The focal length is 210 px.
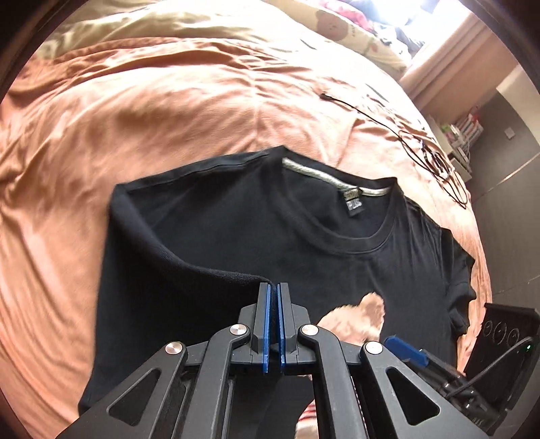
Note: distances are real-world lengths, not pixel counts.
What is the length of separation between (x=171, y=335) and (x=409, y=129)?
2.272 ft

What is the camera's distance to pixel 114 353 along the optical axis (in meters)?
0.12

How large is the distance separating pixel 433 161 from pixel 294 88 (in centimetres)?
43.0

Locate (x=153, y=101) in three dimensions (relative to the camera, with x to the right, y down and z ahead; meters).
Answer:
(-0.149, -0.169, 0.195)

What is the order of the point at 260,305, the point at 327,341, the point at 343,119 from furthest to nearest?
the point at 343,119 → the point at 260,305 → the point at 327,341

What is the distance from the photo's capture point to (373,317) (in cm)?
20.8

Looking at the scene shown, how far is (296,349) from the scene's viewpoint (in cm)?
6.9

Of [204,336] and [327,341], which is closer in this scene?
[327,341]

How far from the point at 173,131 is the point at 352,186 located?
23.0 cm

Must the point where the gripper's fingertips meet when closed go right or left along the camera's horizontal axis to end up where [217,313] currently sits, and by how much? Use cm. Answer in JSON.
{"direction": "left", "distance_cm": 3.9}

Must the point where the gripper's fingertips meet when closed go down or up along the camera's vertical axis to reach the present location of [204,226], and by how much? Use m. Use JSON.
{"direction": "up", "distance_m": 0.041}

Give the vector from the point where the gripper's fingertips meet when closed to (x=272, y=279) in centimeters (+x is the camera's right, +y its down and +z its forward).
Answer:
(0.2, 0.6, 5.4)

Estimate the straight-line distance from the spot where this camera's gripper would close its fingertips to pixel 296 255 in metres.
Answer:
0.08

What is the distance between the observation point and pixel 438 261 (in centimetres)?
28.2

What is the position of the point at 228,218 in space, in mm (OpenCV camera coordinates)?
(-39, -14, 191)

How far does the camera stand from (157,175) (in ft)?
0.60

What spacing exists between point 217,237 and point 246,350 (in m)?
0.13

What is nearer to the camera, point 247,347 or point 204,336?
point 247,347

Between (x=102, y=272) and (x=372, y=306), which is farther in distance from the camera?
(x=372, y=306)

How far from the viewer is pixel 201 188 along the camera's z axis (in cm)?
19.1

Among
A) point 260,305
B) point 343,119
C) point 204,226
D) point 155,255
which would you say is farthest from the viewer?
point 343,119

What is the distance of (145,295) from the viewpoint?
147mm

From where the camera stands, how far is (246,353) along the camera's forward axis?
2.68 inches

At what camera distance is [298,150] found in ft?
0.79

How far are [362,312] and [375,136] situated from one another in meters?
0.32

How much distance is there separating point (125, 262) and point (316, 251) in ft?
0.61

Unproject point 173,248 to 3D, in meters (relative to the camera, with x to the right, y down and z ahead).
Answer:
(-0.085, 0.013, 0.168)
